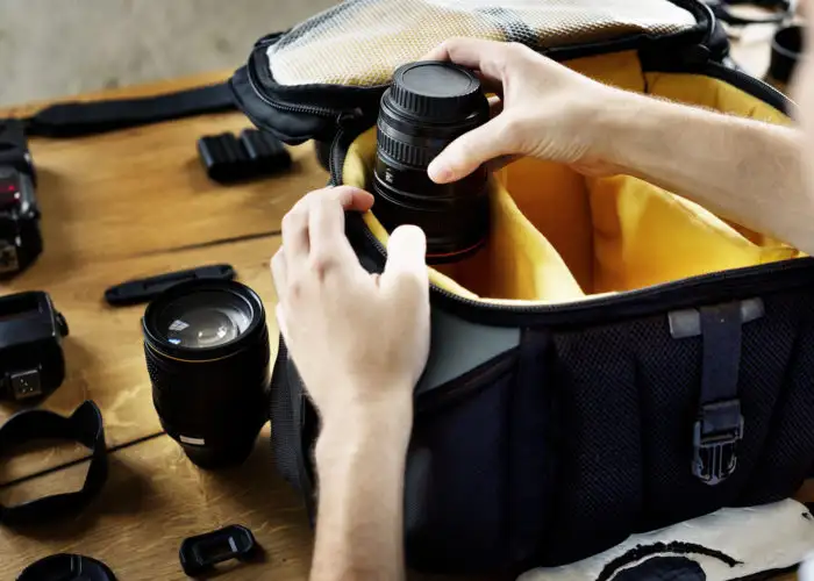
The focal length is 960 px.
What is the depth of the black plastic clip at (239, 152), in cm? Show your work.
Edge pixels: (203, 164), (288, 150)
Real size ~ 9.0 cm
Size in the image = sqrt((288 - 203)**2 + (164 - 150)**2) = 86 px
Depth = focal length * real size / size in the image = 960 * 9.0 / 86 = 100.5 cm
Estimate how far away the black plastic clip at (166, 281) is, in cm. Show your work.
Edge pixels: (103, 298), (235, 272)
Real size ~ 12.1 cm
Size in the image = sqrt((235 - 103)**2 + (298 - 272)**2) = 135 px
Depth = focal length * real size / size in the image = 960 * 12.1 / 135 = 86.0 cm
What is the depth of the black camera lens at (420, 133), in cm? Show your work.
Edge pixels: (430, 61), (430, 262)
Real size ~ 13.7 cm
Size in the image = 262 - 61 = 201 px
Depth = focal length * real size / size in the image = 960 * 13.7 / 201 = 65.4 cm
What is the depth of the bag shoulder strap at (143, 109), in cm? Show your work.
Edge pixels: (25, 125), (234, 98)
Real size ~ 23.4 cm
Size in the image = sqrt((234 - 25)**2 + (125 - 98)**2) = 211 px
Depth = focal length * real size / size in the image = 960 * 23.4 / 211 = 106.5 cm
